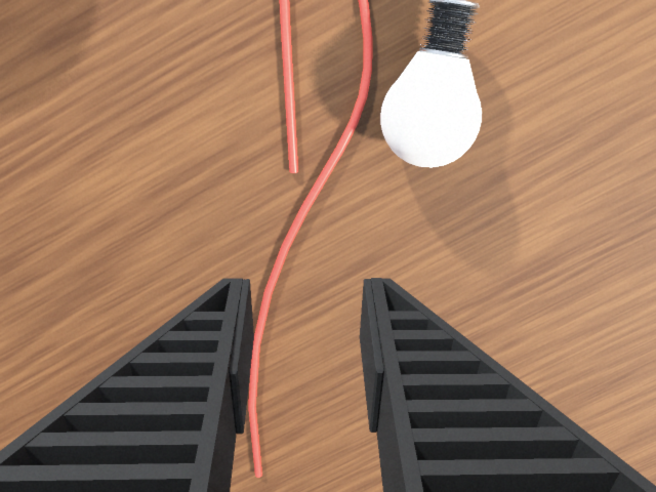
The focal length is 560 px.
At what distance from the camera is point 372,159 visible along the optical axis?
21.6cm

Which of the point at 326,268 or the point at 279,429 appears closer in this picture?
the point at 326,268

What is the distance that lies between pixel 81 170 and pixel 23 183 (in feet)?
0.072

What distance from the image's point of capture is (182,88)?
20.0 cm

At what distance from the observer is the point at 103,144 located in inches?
8.04

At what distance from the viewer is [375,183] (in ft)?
0.720

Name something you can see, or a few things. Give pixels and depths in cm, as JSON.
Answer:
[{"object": "bulb", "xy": [436, 93], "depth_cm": 17.8}]

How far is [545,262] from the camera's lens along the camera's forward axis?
0.239 meters

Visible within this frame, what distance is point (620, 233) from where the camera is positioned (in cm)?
23.8

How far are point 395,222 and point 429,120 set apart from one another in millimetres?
57

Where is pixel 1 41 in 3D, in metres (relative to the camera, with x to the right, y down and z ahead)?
(-0.110, -0.069, 0.189)

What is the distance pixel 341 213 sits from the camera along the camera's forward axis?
22.3 centimetres

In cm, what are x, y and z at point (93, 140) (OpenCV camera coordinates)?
(-8.5, -3.8, 20.4)

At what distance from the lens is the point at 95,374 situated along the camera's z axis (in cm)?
23.9

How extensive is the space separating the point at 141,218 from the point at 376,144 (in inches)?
3.71

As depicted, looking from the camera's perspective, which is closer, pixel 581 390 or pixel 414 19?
pixel 414 19

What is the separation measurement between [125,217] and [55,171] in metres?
0.029

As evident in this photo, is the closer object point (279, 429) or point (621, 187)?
point (621, 187)
